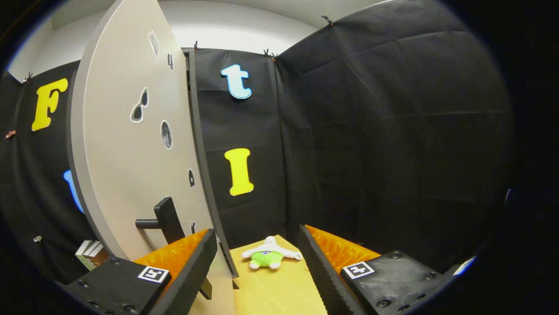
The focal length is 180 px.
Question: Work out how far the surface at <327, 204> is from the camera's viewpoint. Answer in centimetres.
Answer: 109.0 cm

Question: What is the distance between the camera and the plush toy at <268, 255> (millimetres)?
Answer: 669 mm

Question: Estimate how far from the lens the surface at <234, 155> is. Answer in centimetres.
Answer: 113.3 cm

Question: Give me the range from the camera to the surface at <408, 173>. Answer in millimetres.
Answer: 610 mm

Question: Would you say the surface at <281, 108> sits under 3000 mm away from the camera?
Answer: yes

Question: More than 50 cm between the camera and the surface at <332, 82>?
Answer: yes

